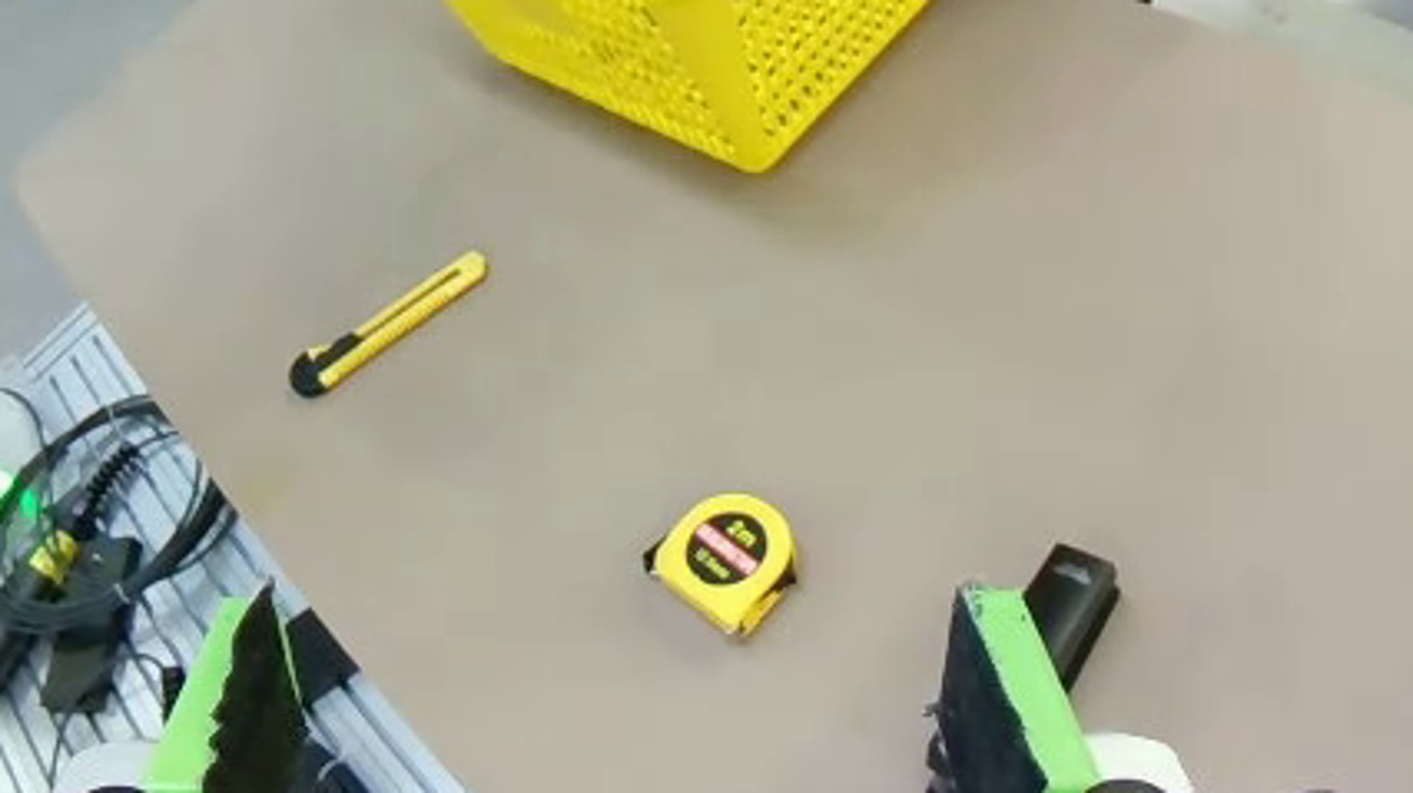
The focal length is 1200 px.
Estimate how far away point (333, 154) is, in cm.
89.3
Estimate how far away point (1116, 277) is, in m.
0.58
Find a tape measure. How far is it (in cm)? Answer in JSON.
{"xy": [724, 559], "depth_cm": 53.4}
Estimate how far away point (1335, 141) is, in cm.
57.1
